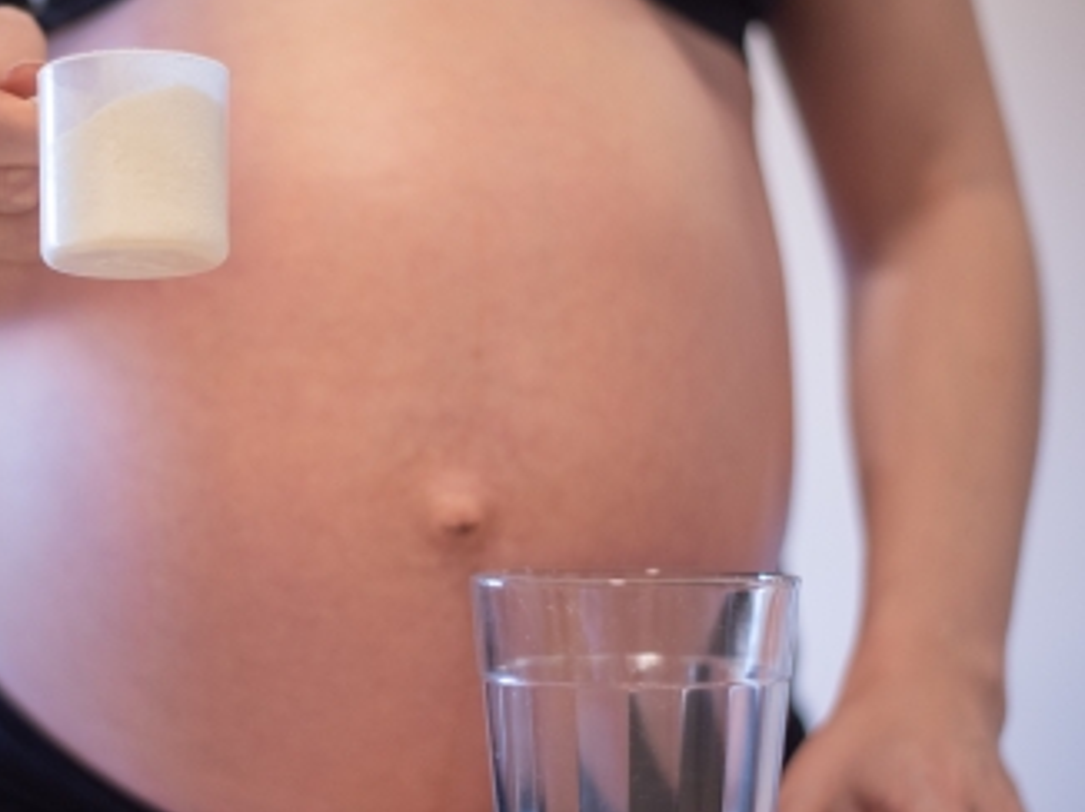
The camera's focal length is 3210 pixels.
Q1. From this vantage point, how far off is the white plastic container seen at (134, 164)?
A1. 80.9 centimetres

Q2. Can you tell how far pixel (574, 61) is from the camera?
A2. 115.5 centimetres

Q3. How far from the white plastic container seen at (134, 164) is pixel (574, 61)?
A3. 38.2 centimetres

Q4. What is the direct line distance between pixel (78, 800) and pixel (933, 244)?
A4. 40.2 centimetres

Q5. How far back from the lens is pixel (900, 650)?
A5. 111.6 centimetres

